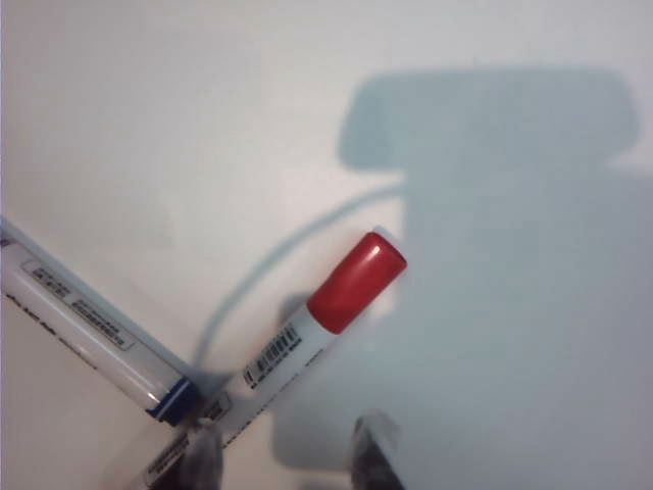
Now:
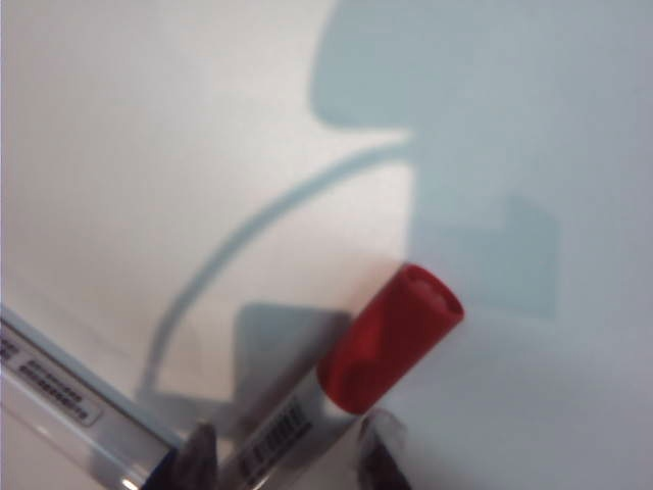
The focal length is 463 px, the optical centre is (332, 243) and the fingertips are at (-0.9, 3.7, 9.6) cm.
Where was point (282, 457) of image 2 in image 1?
[278, 365]
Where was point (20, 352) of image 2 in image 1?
[72, 293]
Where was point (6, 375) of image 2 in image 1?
[61, 308]
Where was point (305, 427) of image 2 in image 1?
[296, 342]
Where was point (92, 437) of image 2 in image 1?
[124, 359]
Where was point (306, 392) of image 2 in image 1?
[299, 318]
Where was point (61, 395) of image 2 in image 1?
[104, 326]
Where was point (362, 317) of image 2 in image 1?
[340, 266]
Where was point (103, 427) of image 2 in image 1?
[134, 353]
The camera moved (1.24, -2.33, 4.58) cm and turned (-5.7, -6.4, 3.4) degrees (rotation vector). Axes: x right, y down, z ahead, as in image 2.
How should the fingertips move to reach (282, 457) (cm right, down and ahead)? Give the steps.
In image 1: (278, 365)
Lens distortion: small
Corrected for the turn = (278, 365) rotated by (5.7, 6.4, -3.4) degrees = (336, 318)
Parallax in y = 318 - 457 = -139 px
Pixels from centre = 318 - 243 = 75 px
Depth = (focal length * move down - pixels from centre * move ahead) / parallax = (463 * (-2.33) - 75 * 4.58) / (-139) = (-1078.79 - 343.5) / (-139) = -1422.29 / (-139) = 10.2 cm
Right of the camera = (x - centre x) * depth / focal length = (282 - 332) * 10.2 / 463 = -1.1 cm
Down from the camera = (y - centre y) * depth / focal length = (457 - 243) * 10.2 / 463 = 4.7 cm
From the fingertips = (right, down, depth) - fingertips = (-1.1, 4.7, 10.2) - (-0.9, 3.7, 9.6) = (-0.2, 1.0, 0.6) cm
Would closing now pinch that exact spot? maybe
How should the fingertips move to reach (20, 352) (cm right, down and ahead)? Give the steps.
In image 1: (72, 293)
Lens distortion: small
Corrected for the turn = (72, 293) rotated by (5.7, 6.4, -3.4) degrees = (140, 258)
Parallax in x = 140 - 20 = 120 px
Pixels from centre = 140 - 332 = -192 px
Depth = (focal length * move right - pixels from centre * move ahead) / parallax = (463 * 1.24 - (-192) * 4.58) / 120 = (574.12 - (-879.36)) / 120 = 1453.48 / 120 = 12.1 cm
Right of the camera = (x - centre x) * depth / focal length = (20 - 332) * 12.1 / 463 = -8.2 cm
Down from the camera = (y - centre y) * depth / focal length = (352 - 243) * 12.1 / 463 = 2.8 cm
From the fingertips = (right, down, depth) - fingertips = (-8.2, 2.8, 12.1) - (-0.9, 3.7, 9.6) = (-7.3, -0.9, 2.5) cm
Would closing now pinch that exact spot? no
